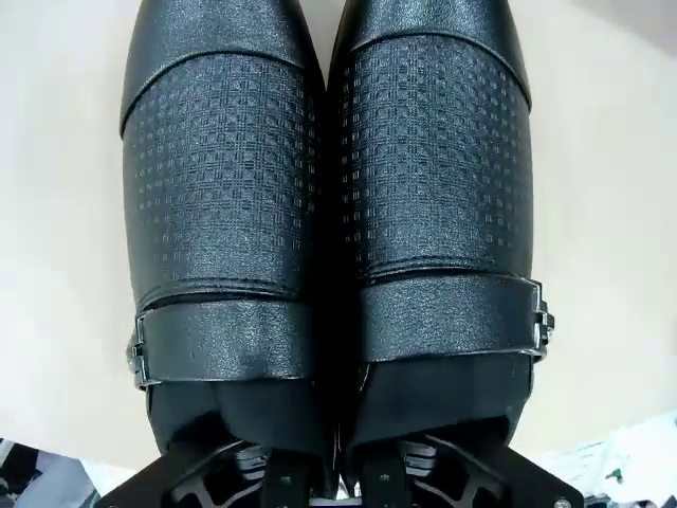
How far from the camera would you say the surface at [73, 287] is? Somewhere near 17.6 centimeters.
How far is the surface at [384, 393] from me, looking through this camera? It's about 9.5 centimeters away.
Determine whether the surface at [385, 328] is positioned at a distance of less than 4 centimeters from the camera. No.
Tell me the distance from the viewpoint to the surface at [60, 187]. Approximately 15.7 centimeters.
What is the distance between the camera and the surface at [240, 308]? The depth is 9.2 centimeters.
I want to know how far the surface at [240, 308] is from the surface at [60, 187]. Approximately 14.2 centimeters.
